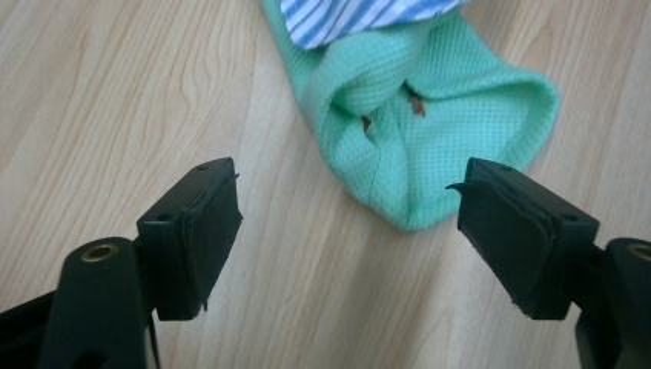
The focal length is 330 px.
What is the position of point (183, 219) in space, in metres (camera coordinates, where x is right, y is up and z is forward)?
(-0.031, -0.007, 0.072)

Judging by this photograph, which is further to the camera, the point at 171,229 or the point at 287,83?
the point at 287,83

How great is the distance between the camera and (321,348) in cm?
14.4

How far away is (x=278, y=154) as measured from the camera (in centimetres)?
16.2

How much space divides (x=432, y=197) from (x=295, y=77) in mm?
84

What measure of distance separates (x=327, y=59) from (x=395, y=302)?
0.105 m

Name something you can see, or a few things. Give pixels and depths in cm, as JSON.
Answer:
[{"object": "folded mint knit cloth", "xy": [430, 122], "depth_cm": 15.1}]

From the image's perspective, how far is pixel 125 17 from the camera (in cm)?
18.8

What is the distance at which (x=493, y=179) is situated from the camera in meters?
0.089

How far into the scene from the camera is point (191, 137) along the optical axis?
0.554 feet

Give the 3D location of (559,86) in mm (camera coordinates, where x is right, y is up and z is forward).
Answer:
(108, 45, 153)

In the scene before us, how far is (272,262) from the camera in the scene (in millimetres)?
153

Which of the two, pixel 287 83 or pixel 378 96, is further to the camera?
pixel 287 83

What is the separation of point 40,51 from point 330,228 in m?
0.194

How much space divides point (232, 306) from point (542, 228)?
128mm

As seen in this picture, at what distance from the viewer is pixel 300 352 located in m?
0.144

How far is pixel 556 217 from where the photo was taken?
0.068m

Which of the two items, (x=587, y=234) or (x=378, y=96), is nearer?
(x=587, y=234)
